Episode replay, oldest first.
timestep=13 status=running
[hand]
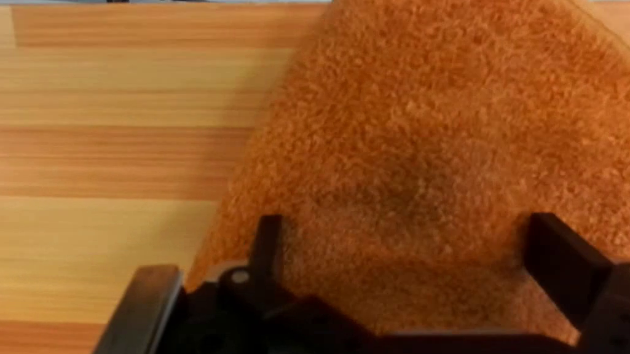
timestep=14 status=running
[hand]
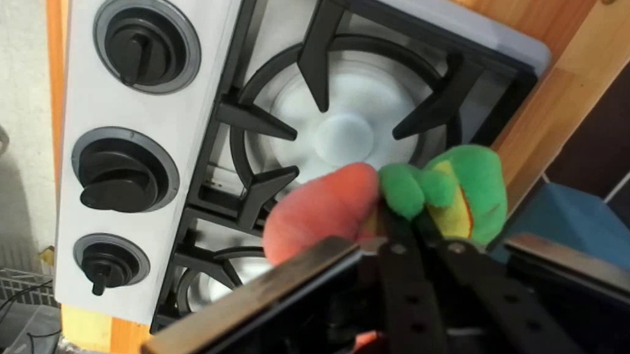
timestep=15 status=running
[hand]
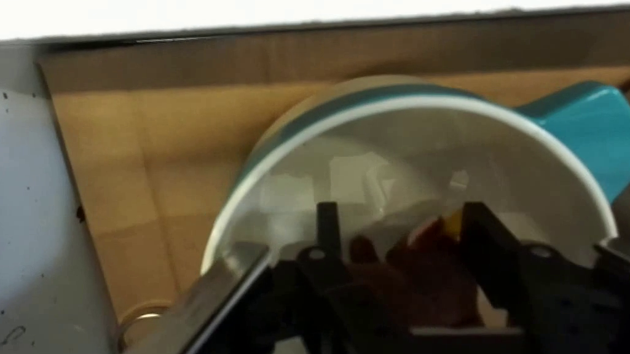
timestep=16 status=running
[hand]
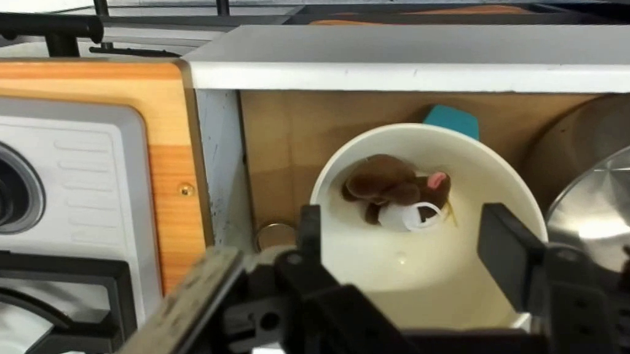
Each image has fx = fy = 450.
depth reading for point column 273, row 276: 12 cm
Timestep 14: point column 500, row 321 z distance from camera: 9 cm
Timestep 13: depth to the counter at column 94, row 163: 19 cm
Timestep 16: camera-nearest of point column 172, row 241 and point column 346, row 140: point column 172, row 241
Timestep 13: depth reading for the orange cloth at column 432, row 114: 16 cm
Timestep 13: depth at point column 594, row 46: 15 cm
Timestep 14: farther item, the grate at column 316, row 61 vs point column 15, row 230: point column 15, row 230
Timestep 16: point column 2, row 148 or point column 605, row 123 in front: point column 2, row 148
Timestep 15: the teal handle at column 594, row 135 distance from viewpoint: 15 cm
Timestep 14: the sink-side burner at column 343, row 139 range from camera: 22 cm
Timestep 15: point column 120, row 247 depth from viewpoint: 20 cm
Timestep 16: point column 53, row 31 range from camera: 25 cm
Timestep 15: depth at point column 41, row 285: 16 cm
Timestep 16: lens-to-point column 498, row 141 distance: 29 cm
